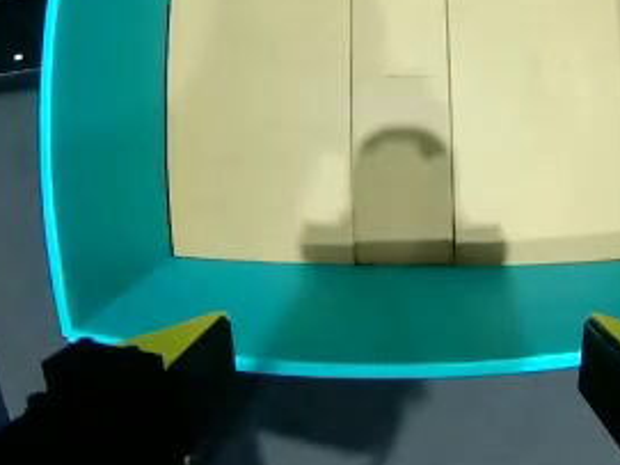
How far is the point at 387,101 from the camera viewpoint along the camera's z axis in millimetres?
314

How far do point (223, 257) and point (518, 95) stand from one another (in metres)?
0.241

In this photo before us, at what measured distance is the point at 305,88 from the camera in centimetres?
32.5

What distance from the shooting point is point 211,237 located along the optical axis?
36.0cm

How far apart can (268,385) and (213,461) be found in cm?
11.2

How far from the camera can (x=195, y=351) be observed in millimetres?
97

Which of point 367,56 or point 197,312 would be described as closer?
point 197,312

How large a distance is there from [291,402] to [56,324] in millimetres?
239

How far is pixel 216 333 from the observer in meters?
0.106

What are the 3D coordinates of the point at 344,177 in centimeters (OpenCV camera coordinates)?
(2.3, -3.7, 33.0)

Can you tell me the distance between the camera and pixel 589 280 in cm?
26.8

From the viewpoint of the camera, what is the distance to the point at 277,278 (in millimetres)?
321

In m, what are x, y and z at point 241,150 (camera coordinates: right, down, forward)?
(-0.050, -0.057, 0.343)

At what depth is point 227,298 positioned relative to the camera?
289mm

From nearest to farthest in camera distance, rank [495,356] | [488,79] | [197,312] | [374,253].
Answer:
1. [495,356]
2. [197,312]
3. [488,79]
4. [374,253]

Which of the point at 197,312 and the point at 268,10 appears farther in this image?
the point at 268,10

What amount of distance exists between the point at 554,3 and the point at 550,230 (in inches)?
6.37

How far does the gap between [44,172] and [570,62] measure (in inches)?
13.30

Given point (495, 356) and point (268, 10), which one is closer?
point (495, 356)

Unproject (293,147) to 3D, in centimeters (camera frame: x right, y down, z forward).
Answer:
(-1.2, -5.8, 33.4)

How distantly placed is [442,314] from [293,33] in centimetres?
21.2

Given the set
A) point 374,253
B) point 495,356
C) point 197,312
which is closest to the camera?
point 495,356

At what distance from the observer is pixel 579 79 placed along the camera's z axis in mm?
283
